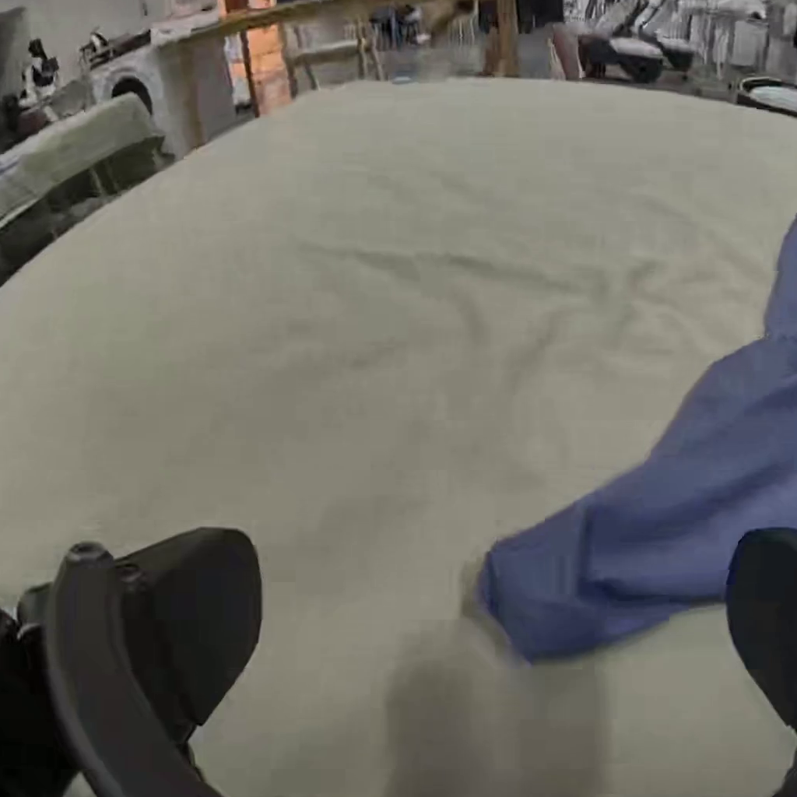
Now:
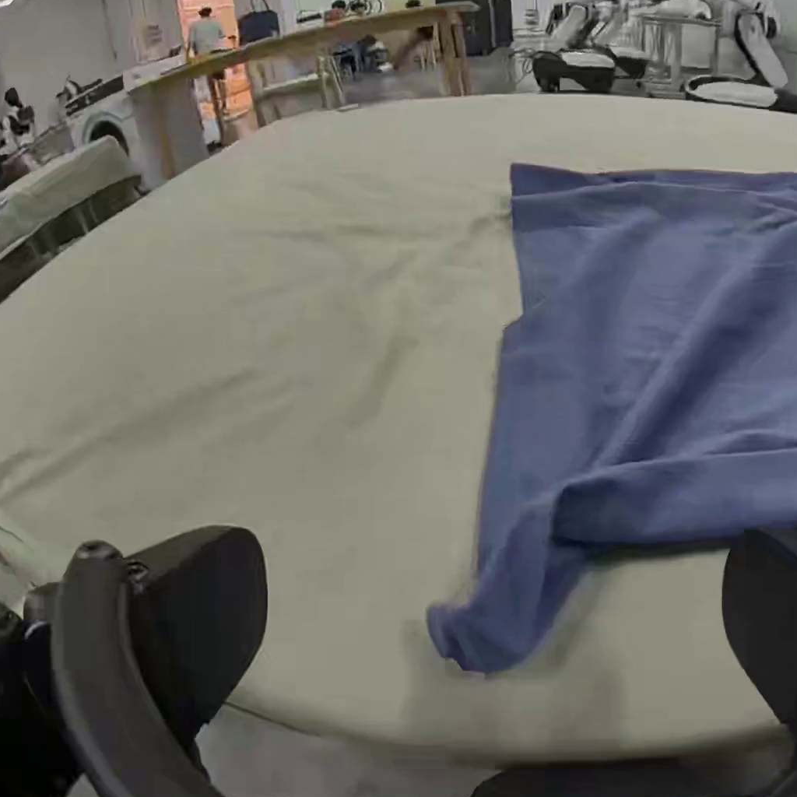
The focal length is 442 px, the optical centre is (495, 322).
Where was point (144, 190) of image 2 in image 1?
[167, 154]
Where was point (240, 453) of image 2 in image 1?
[360, 681]
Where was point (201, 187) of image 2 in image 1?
[231, 165]
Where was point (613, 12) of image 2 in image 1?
[663, 1]
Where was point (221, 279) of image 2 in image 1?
[267, 324]
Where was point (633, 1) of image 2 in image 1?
out of view
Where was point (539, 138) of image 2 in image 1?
[645, 148]
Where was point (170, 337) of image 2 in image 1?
[199, 421]
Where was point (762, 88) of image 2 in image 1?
out of view
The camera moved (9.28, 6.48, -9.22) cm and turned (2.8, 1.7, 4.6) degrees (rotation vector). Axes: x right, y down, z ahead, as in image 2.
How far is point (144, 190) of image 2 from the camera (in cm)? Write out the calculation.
Match in image 1: (167, 154)
Lens distortion: too large to triangulate
Depth: about 142.0 cm
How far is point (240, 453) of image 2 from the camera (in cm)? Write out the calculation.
Match in image 1: (360, 681)
Lens distortion: too large to triangulate
Depth: about 20.0 cm
